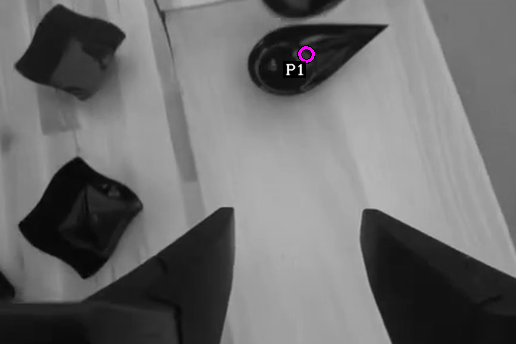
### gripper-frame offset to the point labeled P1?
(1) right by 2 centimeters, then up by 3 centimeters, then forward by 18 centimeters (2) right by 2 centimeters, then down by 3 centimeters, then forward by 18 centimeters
(1)

